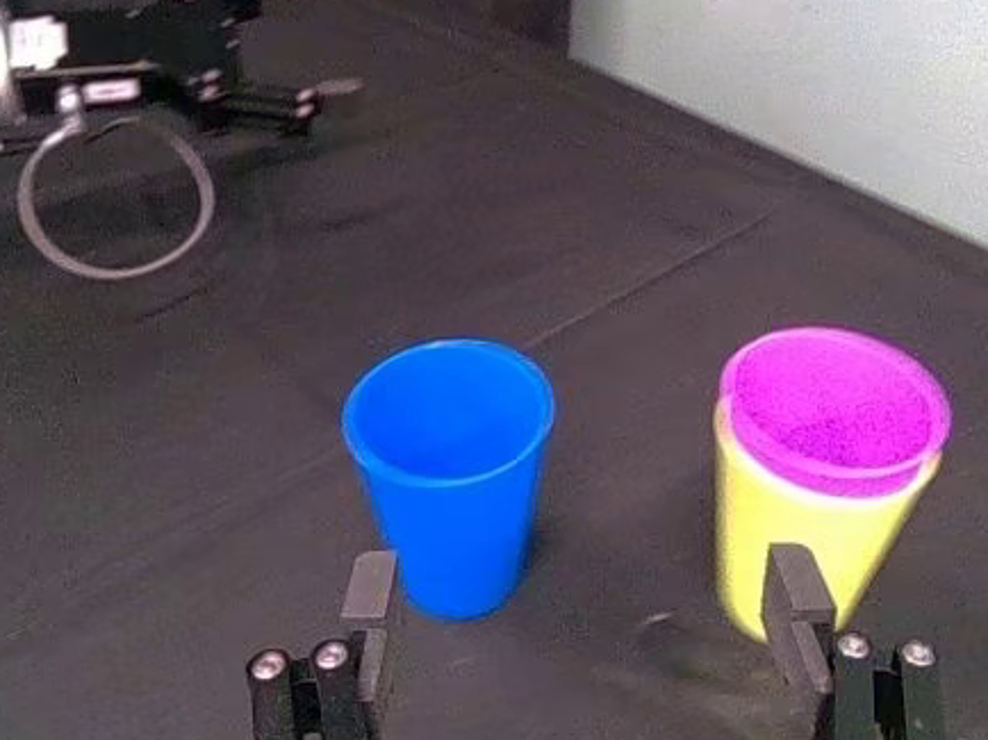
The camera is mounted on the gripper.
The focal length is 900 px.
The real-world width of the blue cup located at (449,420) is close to 5.7 centimetres.
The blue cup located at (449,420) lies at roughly 32.0 centimetres from the camera.
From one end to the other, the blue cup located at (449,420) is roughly 9.0 centimetres.
